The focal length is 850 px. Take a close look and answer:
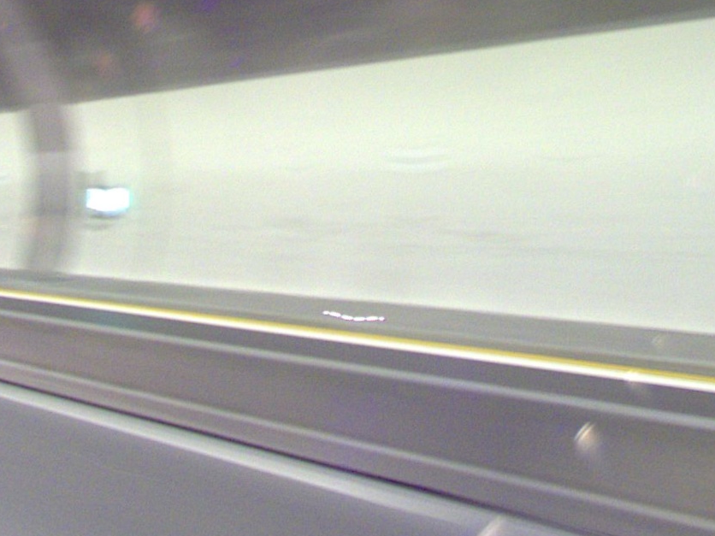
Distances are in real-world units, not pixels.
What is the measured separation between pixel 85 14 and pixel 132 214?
128 inches

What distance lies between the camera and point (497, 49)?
9.62 m

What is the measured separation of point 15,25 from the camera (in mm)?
14249

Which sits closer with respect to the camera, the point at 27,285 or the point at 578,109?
the point at 578,109

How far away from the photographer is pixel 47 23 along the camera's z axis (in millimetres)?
13794

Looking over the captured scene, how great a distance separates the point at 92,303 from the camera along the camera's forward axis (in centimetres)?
1136

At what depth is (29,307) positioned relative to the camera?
11258mm

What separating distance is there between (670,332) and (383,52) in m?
4.61

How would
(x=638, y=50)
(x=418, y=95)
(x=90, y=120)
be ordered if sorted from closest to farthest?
(x=638, y=50)
(x=418, y=95)
(x=90, y=120)

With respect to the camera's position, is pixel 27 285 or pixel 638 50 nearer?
pixel 638 50

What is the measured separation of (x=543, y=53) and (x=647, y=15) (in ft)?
3.80

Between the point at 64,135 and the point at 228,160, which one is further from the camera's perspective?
the point at 64,135

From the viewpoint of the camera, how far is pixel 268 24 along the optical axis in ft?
37.0

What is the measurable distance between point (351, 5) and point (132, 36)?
4265 millimetres

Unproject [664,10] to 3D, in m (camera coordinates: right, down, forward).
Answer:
(3.01, -2.47, 8.47)

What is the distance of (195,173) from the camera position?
1303cm

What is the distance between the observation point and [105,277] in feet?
45.5

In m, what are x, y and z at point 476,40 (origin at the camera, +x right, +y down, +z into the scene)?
(1.36, -2.53, 9.70)

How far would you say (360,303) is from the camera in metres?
10.4

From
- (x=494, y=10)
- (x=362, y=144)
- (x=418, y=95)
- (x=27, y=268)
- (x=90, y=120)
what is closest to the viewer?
(x=494, y=10)

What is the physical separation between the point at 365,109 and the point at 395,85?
57 centimetres

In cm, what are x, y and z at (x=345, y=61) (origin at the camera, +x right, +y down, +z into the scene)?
(-16, -258, 1084)

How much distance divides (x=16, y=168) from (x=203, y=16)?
6.41 m
